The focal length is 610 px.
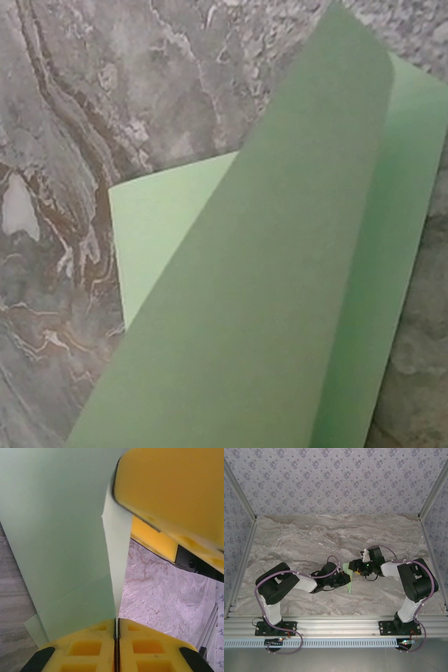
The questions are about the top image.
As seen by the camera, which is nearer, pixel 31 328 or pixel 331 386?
pixel 331 386

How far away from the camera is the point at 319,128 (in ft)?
0.256

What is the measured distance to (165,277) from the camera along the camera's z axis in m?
0.079

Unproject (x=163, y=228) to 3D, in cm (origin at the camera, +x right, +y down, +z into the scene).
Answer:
(-1.2, 0.1, 12.2)

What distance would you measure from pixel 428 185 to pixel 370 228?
10 millimetres

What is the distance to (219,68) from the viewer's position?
0.109 metres

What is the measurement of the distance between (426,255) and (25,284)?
0.117 meters

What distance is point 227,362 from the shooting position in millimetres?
78

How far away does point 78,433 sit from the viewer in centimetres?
8.2

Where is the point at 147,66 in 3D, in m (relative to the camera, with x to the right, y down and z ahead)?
(-0.015, -0.031, 0.122)

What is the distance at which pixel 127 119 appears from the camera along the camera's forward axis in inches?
5.04

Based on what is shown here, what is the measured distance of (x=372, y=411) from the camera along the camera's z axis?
0.301 feet

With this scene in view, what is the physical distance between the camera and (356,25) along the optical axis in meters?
0.080

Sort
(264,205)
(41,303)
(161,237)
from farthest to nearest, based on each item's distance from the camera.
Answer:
(41,303) → (161,237) → (264,205)

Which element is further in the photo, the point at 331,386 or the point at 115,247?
the point at 115,247

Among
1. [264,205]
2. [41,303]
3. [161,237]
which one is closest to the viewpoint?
[264,205]

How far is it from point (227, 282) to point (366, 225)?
0.96 inches

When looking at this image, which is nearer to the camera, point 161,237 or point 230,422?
point 230,422

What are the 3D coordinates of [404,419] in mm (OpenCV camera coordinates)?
(26, 28, 88)

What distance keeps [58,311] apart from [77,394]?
0.072ft

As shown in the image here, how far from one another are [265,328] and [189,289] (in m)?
0.011

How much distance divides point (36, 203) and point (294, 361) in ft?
0.328

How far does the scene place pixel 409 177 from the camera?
0.085 meters
